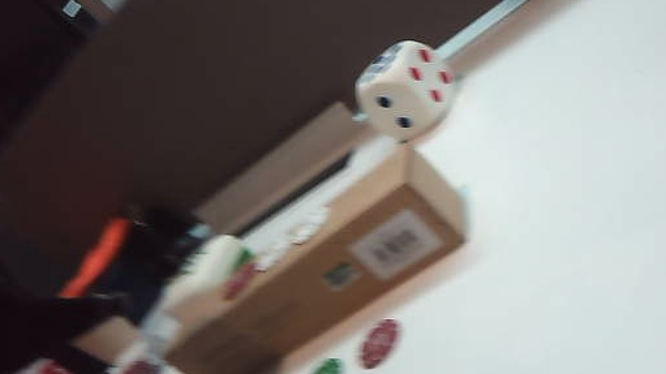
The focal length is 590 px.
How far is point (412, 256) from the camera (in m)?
0.442
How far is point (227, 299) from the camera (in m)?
0.503
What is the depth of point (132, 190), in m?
1.030
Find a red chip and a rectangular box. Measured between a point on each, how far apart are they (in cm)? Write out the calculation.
Red chip: at (381, 339), depth ≈ 42.1 cm
Rectangular box: at (399, 219), depth ≈ 42.8 cm
Offset in the image plane ≈ 8.5 cm
Depth offset = 42.8 - 42.1 = 0.7 cm
Total distance = sqrt(offset in the image plane^2 + depth offset^2) = sqrt(8.5^2 + 0.7^2) = 8.5 cm
